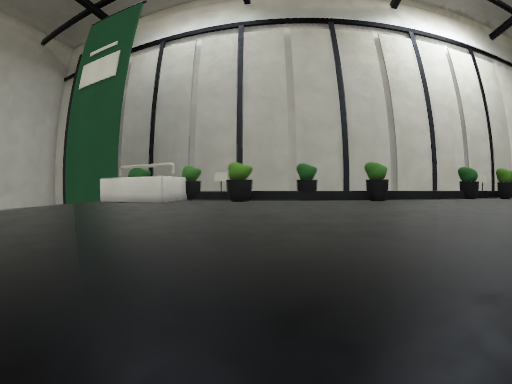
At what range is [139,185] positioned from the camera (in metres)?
1.049

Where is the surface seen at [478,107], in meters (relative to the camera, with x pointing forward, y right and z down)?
(2.311, 3.575, -1.358)

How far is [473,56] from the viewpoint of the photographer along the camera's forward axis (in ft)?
7.339

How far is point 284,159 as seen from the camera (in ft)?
9.366

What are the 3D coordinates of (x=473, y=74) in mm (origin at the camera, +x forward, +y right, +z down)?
(2282, 3641, -1967)

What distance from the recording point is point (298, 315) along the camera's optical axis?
5.17 inches

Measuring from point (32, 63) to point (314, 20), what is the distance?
17.701 ft

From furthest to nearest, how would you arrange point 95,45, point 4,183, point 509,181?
point 4,183
point 95,45
point 509,181

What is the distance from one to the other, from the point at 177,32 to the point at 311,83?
245.0cm

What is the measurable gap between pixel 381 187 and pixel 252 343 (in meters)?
1.121

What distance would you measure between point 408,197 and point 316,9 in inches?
131.06

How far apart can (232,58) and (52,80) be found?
13.548 ft

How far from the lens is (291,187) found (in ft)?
9.583

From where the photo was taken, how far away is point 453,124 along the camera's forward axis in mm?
2430

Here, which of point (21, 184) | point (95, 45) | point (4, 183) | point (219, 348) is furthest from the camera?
point (21, 184)

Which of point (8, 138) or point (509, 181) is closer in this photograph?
point (509, 181)

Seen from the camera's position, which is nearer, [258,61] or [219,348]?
[219,348]

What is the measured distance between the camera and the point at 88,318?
0.104m

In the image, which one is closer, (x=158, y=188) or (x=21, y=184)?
(x=158, y=188)

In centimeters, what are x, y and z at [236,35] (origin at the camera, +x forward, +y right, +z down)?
(289.9, -29.0, -232.9)

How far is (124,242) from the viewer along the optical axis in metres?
0.300

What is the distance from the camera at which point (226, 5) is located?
2.978 metres

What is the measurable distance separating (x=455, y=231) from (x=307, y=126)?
8.735 ft
